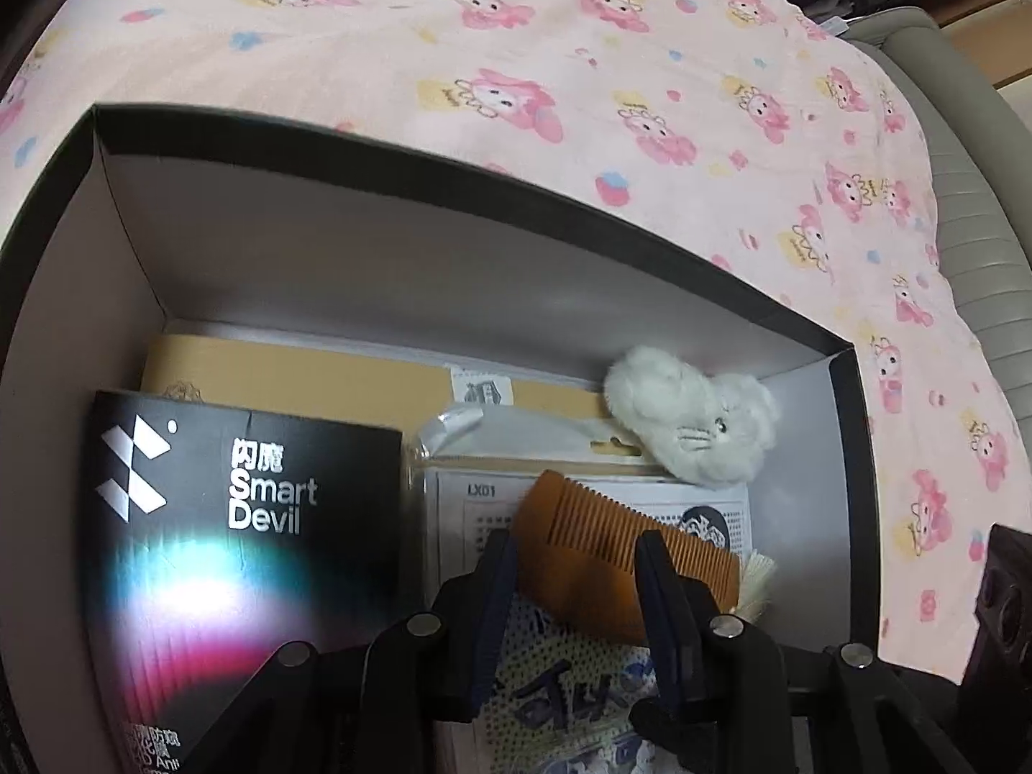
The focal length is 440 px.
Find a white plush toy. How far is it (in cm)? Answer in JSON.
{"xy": [709, 429], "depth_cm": 17.5}
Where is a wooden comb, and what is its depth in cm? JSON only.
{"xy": [577, 536], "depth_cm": 14.2}
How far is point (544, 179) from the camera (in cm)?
23.0
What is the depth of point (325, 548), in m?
0.10
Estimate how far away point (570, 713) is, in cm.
14.0
